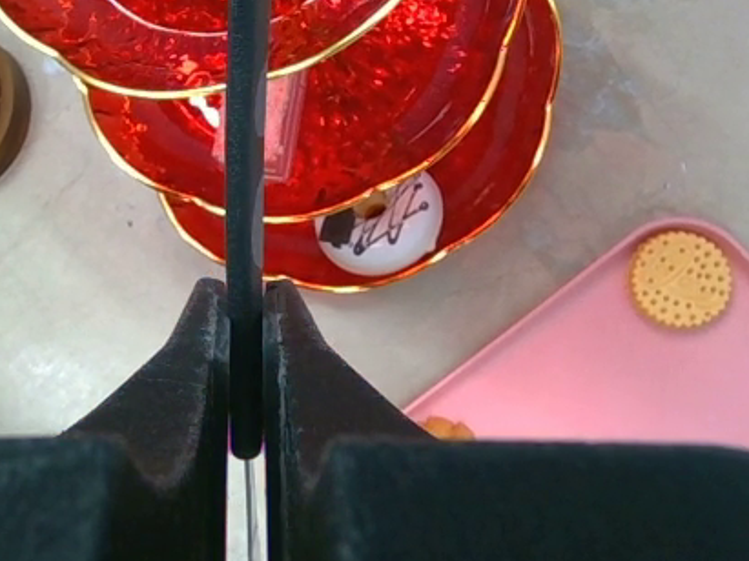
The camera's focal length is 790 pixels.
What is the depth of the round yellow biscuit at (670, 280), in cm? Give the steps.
Physical span ≈ 4.7 cm
Edges: (631, 280), (731, 280)
Apparent span = 731 - 631 = 100 px
Distance from the camera = focal length × physical span / apparent span = 790 × 4.7 / 100 = 37.1 cm
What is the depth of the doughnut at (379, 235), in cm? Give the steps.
Physical span ≈ 6.1 cm
Edges: (329, 257), (441, 209)
Apparent span = √((441 - 329)² + (257 - 209)²) = 122 px
Distance from the camera = focal length × physical span / apparent span = 790 × 6.1 / 122 = 39.5 cm
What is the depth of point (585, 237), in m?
0.416
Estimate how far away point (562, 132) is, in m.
0.428
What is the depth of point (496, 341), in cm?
41.0
